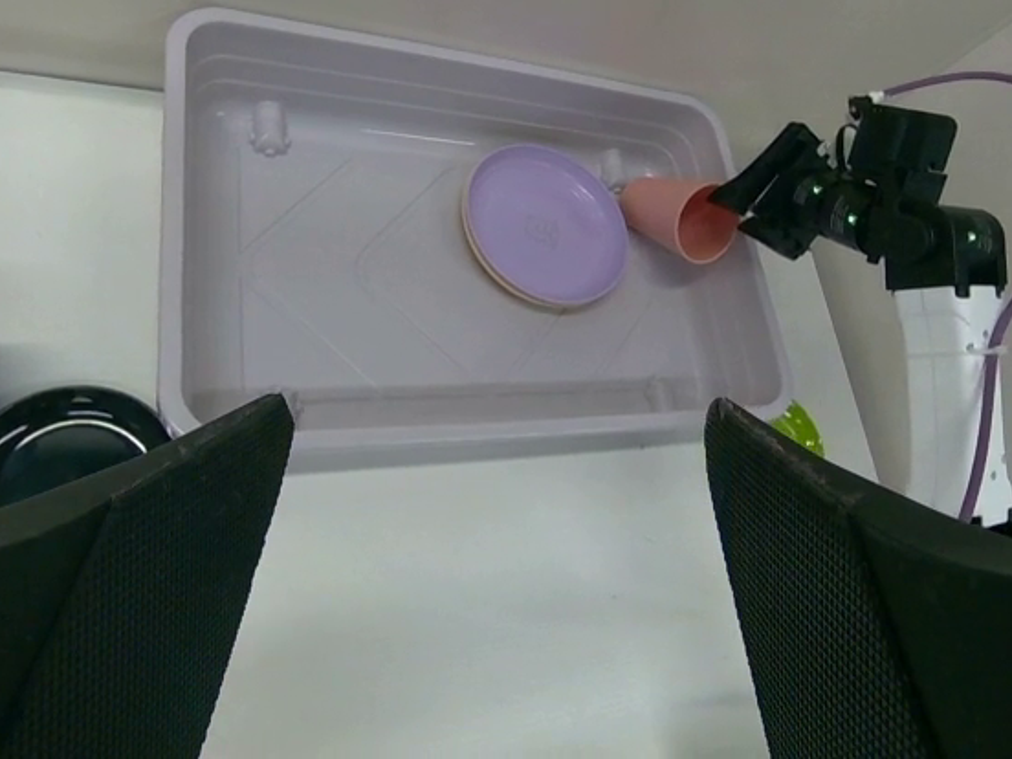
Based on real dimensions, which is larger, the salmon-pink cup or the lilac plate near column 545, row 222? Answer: lilac plate
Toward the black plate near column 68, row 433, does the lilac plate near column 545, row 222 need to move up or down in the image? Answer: down
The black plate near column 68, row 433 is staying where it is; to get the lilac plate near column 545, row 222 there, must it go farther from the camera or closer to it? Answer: closer
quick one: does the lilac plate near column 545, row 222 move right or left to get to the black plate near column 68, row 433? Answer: left
